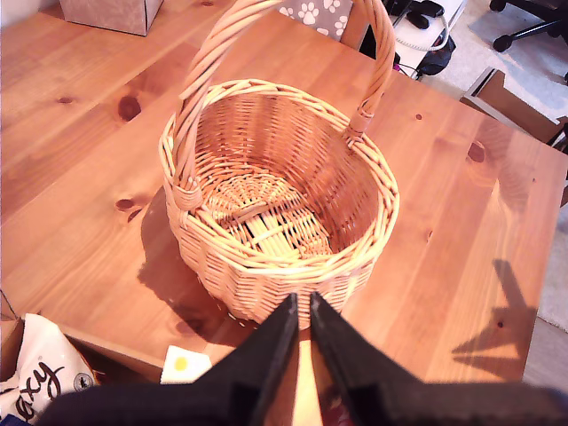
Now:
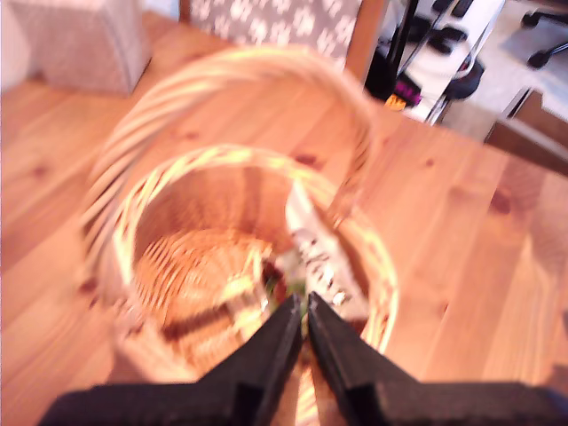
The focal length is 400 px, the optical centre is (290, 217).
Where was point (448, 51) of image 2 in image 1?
[425, 25]
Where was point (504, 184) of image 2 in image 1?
[479, 137]
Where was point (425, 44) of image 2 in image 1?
[405, 16]
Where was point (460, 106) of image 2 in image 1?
[430, 81]
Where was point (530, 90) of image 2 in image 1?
[494, 70]
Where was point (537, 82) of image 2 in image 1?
[500, 63]
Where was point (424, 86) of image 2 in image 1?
[402, 58]
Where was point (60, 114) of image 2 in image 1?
[78, 49]
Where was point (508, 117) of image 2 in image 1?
[473, 95]
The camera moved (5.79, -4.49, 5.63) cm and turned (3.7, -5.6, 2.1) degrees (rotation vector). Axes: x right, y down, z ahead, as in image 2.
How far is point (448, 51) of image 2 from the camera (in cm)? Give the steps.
Same point in image 1: (425, 25)
Lens distortion: small
Corrected for the turn = (425, 25) rotated by (-3.7, 5.6, -2.1) degrees = (459, 44)
Disparity in x = 459 - 448 = 11 px
Pixels from centre = 459 - 290 = 169 px
Depth = (focal length * move right - pixels from centre * move ahead) / disparity = (400 * 5.79 - 169 * 5.63) / 11 = (2316 - 951.47) / 11 = 1364.53 / 11 = 124.0 cm
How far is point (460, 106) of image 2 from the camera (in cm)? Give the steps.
Same point in image 1: (430, 81)
Lens distortion: small
Corrected for the turn = (430, 81) rotated by (-3.7, 5.6, -2.1) degrees = (467, 99)
Disparity in x = 467 - 460 = 7 px, too small to triangulate
Depth by eye ≈ 177.2 cm
